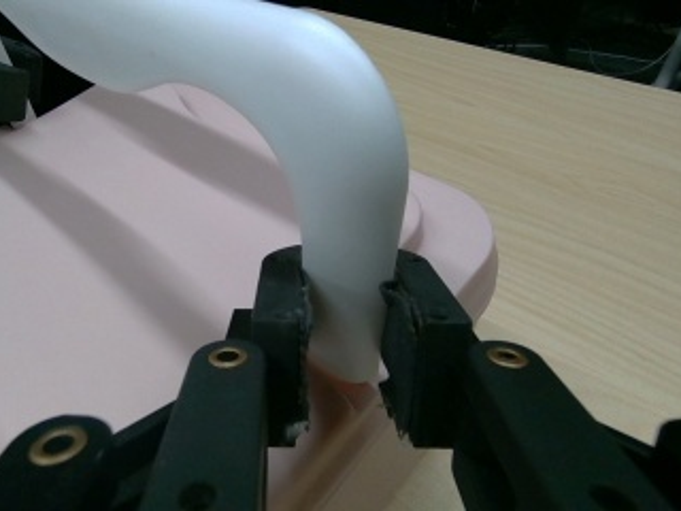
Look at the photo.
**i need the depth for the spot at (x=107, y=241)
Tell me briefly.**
I'd say 15.9 centimetres.

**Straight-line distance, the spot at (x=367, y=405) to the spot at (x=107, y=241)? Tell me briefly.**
About 11.2 centimetres apart.

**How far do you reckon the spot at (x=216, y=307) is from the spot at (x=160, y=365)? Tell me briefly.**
They're about 2.3 centimetres apart.

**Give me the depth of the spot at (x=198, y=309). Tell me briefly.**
12.4 centimetres, roughly.

